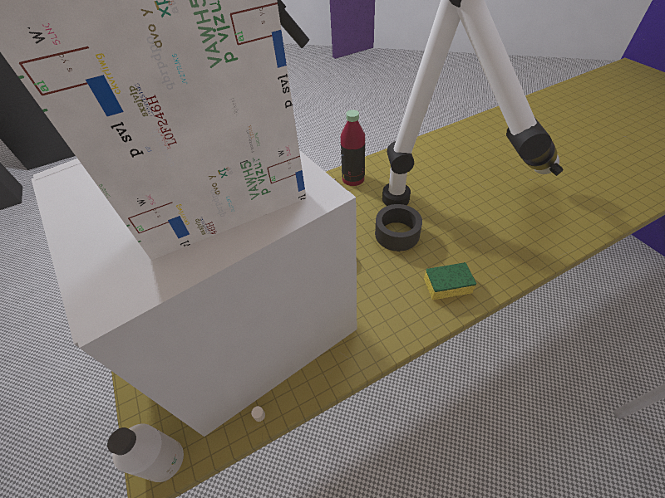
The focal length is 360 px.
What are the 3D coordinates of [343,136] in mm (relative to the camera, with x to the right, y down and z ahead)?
(27, -271, 863)

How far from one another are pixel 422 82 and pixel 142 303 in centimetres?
60.1

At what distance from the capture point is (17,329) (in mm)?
1442

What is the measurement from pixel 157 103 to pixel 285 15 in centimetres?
47.0

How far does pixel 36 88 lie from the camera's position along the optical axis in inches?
9.56

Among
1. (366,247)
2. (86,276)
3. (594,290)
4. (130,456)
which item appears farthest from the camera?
(594,290)

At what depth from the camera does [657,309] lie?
52.96 inches

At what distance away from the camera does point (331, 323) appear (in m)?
0.608

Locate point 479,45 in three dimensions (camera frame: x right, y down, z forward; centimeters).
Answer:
(23.7, -32.9, 57.9)

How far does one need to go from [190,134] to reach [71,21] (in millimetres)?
105

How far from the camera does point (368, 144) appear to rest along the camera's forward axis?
2.115 metres

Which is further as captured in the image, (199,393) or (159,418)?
(159,418)

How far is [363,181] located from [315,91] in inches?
73.24

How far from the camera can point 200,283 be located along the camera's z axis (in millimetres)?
365

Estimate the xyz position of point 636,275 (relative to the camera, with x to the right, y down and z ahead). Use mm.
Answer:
(1221, 109, 1442)

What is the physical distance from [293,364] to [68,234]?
38.1cm

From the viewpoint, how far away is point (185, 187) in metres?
0.347

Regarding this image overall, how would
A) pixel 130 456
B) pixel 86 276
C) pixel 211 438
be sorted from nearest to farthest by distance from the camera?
pixel 86 276 < pixel 130 456 < pixel 211 438

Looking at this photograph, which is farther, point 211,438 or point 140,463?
point 211,438

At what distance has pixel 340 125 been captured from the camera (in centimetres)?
226.2

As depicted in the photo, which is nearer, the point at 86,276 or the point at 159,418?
the point at 86,276

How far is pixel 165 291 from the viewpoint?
358mm

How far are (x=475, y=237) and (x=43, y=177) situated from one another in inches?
31.47
